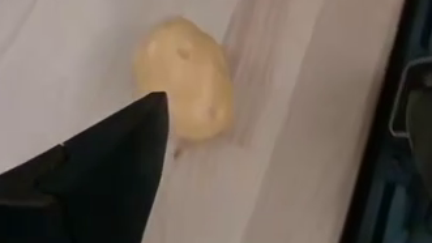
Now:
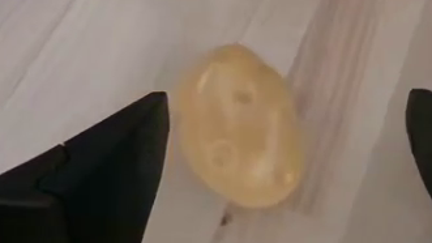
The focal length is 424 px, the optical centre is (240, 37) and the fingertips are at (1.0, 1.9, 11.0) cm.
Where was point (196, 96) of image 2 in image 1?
[148, 58]
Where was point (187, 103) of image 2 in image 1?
[141, 64]
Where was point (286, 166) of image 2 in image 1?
[219, 104]
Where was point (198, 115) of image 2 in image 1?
[150, 73]
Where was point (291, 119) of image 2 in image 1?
[225, 73]
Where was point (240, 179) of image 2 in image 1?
[186, 120]
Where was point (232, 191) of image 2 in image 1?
[181, 129]
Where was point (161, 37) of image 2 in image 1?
[117, 15]
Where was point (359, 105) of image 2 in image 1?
[280, 60]
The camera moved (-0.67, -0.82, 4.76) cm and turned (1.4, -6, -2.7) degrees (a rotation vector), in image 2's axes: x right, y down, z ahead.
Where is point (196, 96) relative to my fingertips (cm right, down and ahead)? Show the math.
Same point in image 1: (148, 58)
Lens distortion: small
Without the rotation = (148, 58) rotated by (-1.4, 6, 2.7) degrees = (192, 65)
Disparity in y = 65 - 96 = -31 px
Pixels from centre = 65 - 37 = 28 px
Depth = (focal length · move down - pixels from centre · move ahead) / disparity = (424 · (-0.82) - 28 · 4.76) / (-31) = (-347.68 - 133.28) / (-31) = -480.96 / (-31) = 15.5 cm
Right of the camera = (x - centre x) · depth / focal length = (196 - 240) · 15.5 / 424 = -1.6 cm
Down from the camera = (y - centre y) · depth / focal length = (96 - 37) · 15.5 / 424 = 2.2 cm
From the fingertips = (right, down, depth) - fingertips = (-1.6, 2.2, 15.5) - (1.0, 1.9, 11.0) = (-2.6, 0.3, 4.5) cm
Between the fingers? no
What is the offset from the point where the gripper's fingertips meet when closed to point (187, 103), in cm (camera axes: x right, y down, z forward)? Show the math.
Same point in image 1: (141, 64)
Lens distortion: small
Without the rotation = (141, 64) rotated by (-1.4, 6, 2.7) degrees = (185, 70)
Disparity in y = 70 - 103 = -33 px
Pixels from centre = 70 - 37 = 33 px
Depth = (focal length · move down - pixels from centre · move ahead) / disparity = (424 · (-0.82) - 33 · 4.76) / (-33) = (-347.68 - 157.08) / (-33) = -504.76 / (-33) = 15.3 cm
Right of the camera = (x - centre x) · depth / focal length = (187 - 240) · 15.3 / 424 = -1.9 cm
Down from the camera = (y - centre y) · depth / focal length = (103 - 37) · 15.3 / 424 = 2.4 cm
From the fingertips = (right, down, depth) - fingertips = (-1.9, 2.4, 15.3) - (1.0, 1.9, 11.0) = (-2.9, 0.5, 4.3) cm
Between the fingers? no
